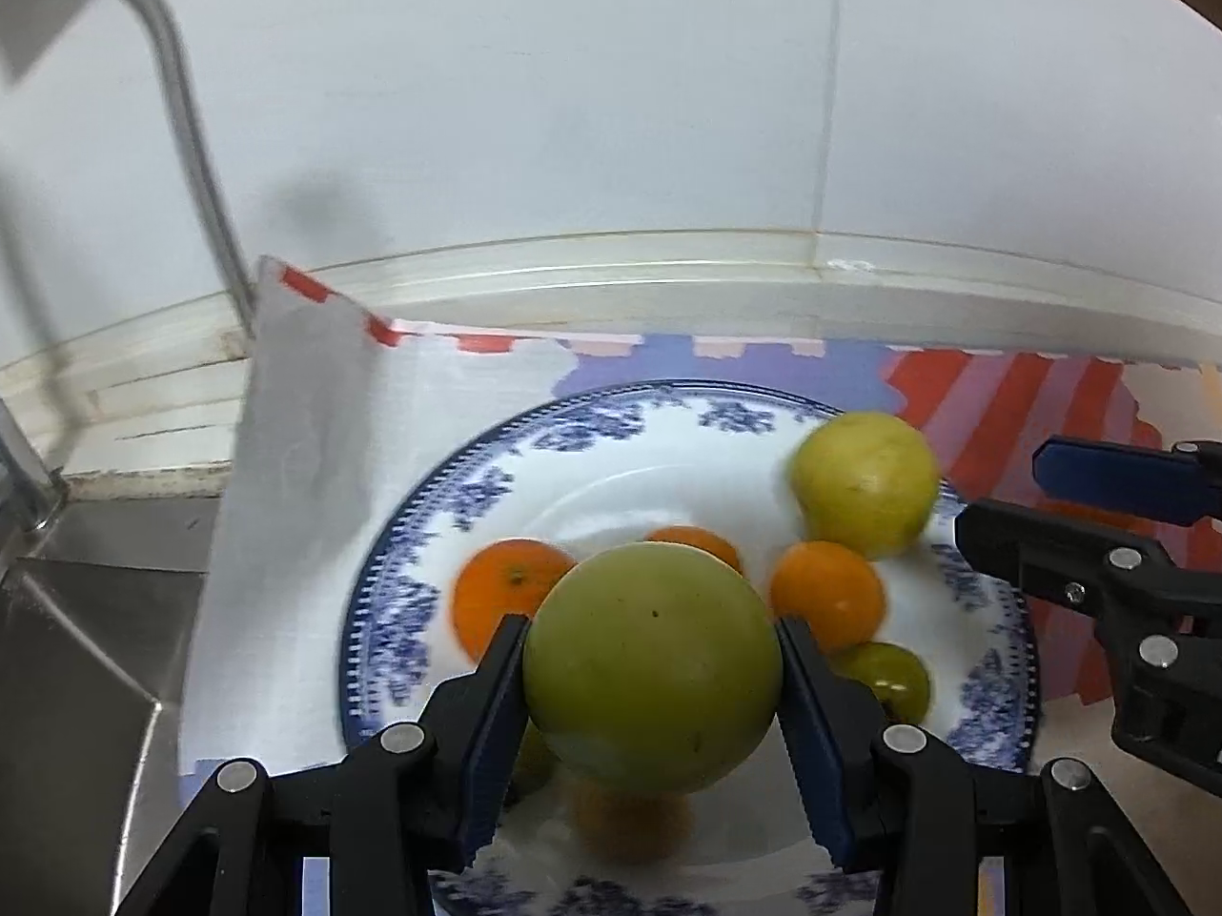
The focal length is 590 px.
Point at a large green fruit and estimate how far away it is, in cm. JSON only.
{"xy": [650, 667], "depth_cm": 8.6}
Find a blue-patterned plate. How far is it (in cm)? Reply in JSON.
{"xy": [751, 913], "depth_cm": 11.0}
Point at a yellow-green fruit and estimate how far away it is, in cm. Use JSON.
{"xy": [862, 474], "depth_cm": 16.6}
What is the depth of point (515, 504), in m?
0.206
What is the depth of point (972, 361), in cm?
26.9
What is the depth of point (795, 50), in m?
0.188
